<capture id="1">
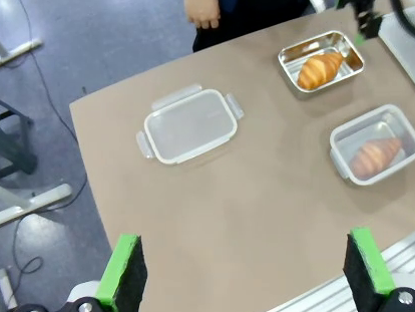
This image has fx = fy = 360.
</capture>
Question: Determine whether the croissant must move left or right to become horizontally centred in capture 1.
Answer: left

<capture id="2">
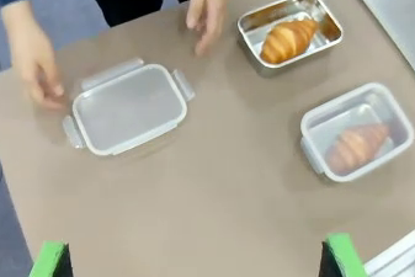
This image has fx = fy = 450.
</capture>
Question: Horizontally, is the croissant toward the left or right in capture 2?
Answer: right

